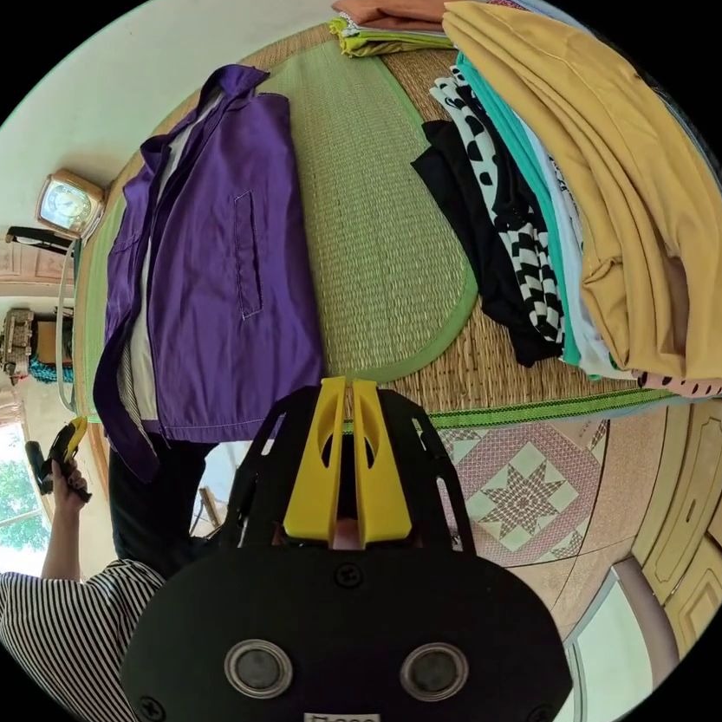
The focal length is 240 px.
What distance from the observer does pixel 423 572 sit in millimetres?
40

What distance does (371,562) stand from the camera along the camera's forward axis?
4.2cm

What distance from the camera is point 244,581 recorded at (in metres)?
0.035

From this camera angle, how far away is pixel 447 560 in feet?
0.140

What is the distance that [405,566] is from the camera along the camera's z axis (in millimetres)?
42

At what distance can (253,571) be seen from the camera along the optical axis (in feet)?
0.123

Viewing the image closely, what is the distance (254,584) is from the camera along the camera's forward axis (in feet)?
0.114
